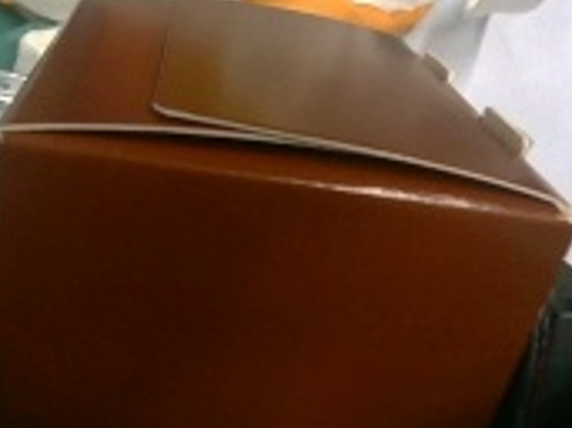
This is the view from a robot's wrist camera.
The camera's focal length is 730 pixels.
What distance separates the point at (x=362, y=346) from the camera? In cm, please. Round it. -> About 8 cm.
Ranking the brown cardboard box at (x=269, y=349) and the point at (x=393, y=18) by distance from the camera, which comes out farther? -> The point at (x=393, y=18).
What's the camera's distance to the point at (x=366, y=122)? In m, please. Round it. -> About 0.08 m.
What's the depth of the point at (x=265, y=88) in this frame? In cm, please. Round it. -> About 8 cm.
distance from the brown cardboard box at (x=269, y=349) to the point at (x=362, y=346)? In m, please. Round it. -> About 0.01 m.
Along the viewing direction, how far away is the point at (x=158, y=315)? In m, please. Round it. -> About 0.07 m.
